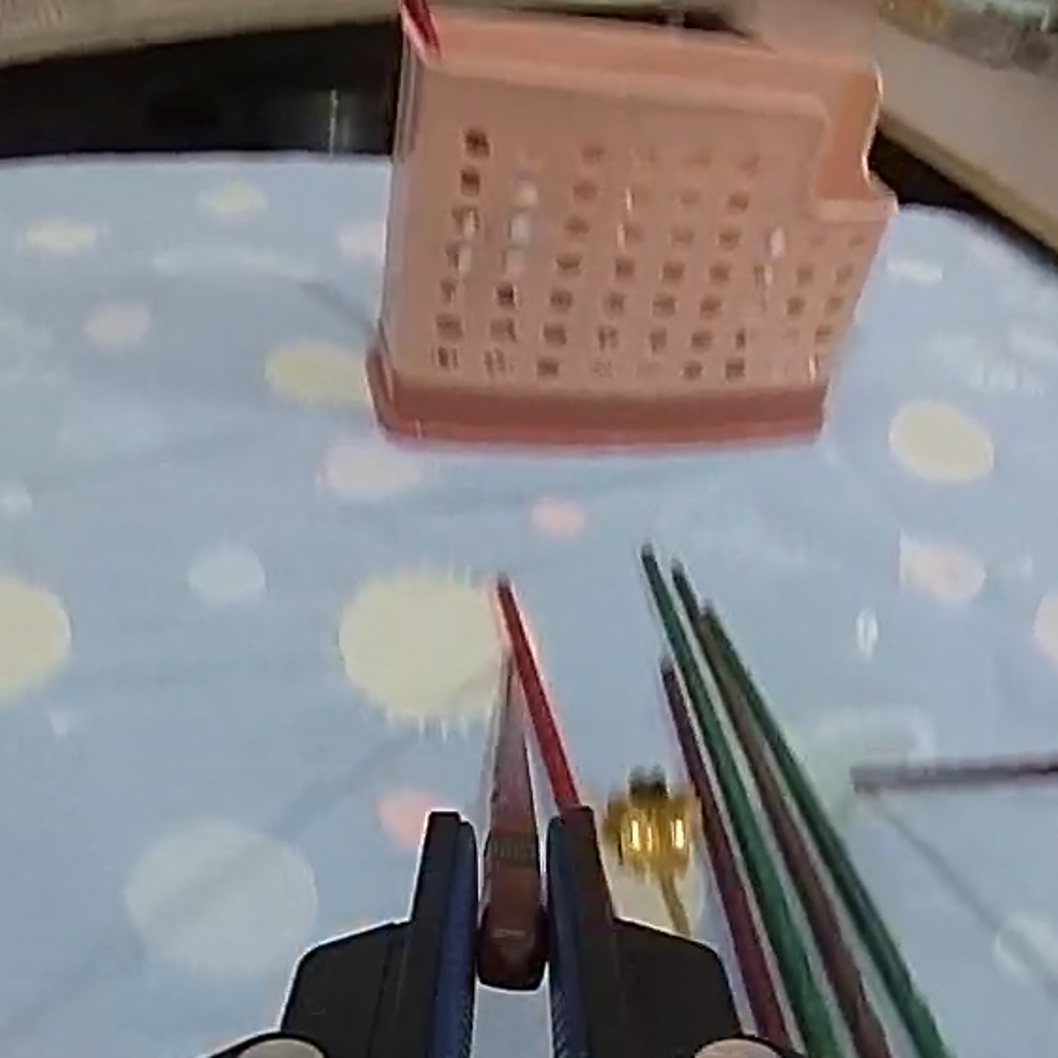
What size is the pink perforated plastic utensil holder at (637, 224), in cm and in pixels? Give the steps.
Real size ~ 16.1 cm
Opposite edges: (615, 445), (660, 29)
Apparent size = sqrt((660 - 615)**2 + (445 - 29)**2) = 418 px
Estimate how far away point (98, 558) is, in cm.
36.0
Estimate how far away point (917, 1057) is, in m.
0.269
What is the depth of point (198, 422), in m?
0.419
